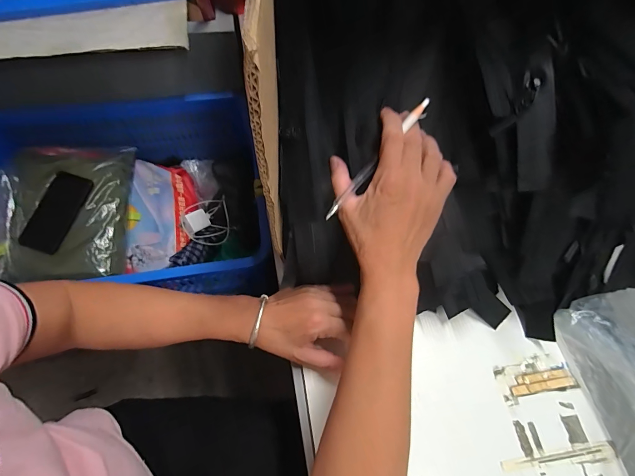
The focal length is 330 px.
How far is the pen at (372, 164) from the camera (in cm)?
31.5
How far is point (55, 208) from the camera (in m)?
0.69
